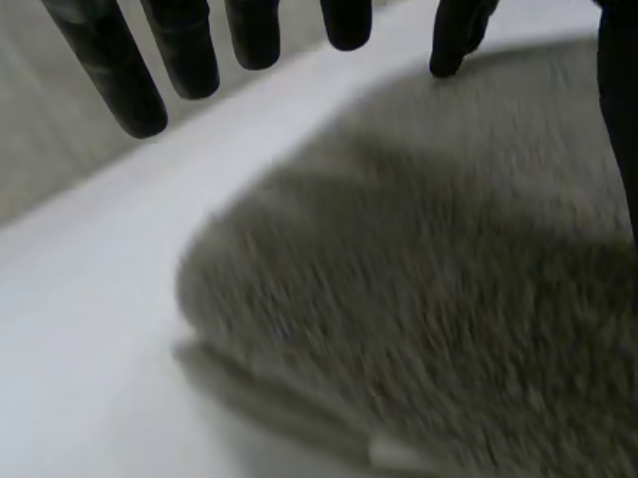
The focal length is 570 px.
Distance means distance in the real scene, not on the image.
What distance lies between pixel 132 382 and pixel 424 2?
0.69 meters

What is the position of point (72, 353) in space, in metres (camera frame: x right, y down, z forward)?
(-0.135, 0.064, 0.318)

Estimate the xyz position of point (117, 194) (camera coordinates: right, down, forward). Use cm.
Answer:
(-20.3, -4.5, 59.1)

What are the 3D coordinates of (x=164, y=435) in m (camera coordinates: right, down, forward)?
(-0.063, 0.081, 0.235)

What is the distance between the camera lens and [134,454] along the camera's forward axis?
231 mm

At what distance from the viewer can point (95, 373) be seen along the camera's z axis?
29.0 centimetres

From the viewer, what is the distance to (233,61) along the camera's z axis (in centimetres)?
67.9

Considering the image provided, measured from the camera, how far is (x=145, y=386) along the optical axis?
264 mm

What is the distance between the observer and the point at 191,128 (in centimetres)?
67.3

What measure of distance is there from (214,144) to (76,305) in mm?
265

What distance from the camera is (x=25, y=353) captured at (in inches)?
13.56

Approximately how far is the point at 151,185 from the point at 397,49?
0.30 m

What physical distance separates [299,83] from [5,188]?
335mm

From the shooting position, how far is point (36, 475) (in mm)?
239

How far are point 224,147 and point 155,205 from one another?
0.359ft

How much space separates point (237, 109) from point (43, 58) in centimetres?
20.5

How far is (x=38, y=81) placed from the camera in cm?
59.0

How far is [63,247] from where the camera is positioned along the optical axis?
0.51 m
